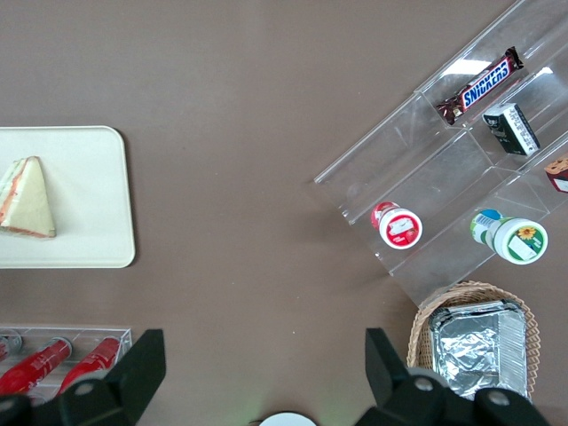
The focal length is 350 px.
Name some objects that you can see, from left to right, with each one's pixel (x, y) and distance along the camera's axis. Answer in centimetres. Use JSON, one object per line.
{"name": "white rectangular tray", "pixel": [84, 168], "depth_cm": 62.1}
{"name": "white cup with red label", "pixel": [399, 228], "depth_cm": 42.5}
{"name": "clear plastic bin", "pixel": [413, 159], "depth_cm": 60.0}
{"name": "wicker basket", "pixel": [420, 354], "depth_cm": 63.5}

